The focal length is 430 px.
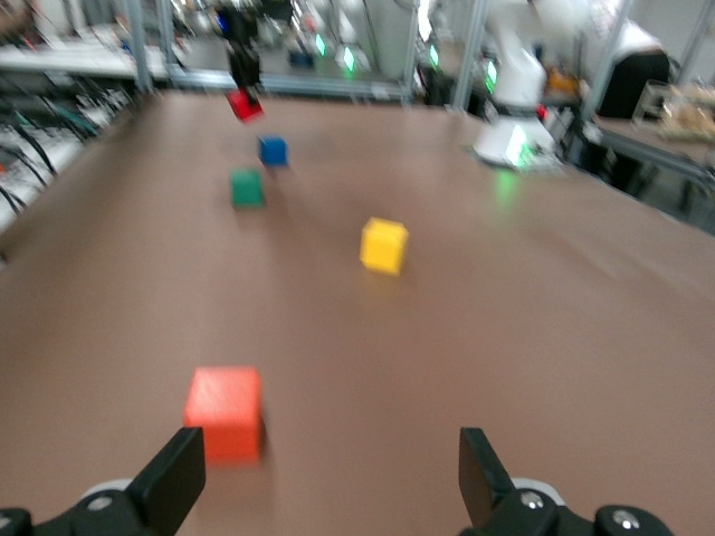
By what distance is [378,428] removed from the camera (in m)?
0.375

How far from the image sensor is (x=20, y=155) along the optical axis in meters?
0.850

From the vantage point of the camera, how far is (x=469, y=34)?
1655mm

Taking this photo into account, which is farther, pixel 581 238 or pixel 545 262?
pixel 581 238

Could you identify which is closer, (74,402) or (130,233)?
(74,402)

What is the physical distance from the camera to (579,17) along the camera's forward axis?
0.981m

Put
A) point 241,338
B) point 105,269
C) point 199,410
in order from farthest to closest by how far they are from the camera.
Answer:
point 105,269
point 241,338
point 199,410

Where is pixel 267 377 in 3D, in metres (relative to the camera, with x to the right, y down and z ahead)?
(-0.089, 0.100, 0.412)

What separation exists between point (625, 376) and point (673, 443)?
0.086m

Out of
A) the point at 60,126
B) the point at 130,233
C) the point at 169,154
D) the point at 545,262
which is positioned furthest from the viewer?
the point at 60,126

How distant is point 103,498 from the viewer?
10.4 centimetres

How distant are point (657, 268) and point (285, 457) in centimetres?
67.0

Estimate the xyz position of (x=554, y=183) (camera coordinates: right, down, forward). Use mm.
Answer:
(474, -218, 1054)

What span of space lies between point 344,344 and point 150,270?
0.909 ft

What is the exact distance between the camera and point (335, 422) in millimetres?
375

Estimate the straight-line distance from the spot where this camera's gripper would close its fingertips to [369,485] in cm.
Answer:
19.2

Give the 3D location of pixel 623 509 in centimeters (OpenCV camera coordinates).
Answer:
(6.0, 5.4, 9.8)

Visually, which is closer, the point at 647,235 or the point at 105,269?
the point at 105,269

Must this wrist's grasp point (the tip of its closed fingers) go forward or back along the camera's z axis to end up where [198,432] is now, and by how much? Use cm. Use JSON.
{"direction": "back", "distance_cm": 2.1}

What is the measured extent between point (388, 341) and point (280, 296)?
0.477ft

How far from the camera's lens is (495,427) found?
15.25 inches

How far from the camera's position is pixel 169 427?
1.164ft

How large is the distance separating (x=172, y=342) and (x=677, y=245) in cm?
86.4

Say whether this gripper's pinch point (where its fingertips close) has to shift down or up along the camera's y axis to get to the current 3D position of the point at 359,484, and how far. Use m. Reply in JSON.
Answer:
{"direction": "down", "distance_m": 0.099}

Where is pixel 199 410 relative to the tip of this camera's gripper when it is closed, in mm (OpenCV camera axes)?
(-106, 37, 146)

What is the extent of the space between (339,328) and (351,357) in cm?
4.8

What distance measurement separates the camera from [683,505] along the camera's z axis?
13.31 inches
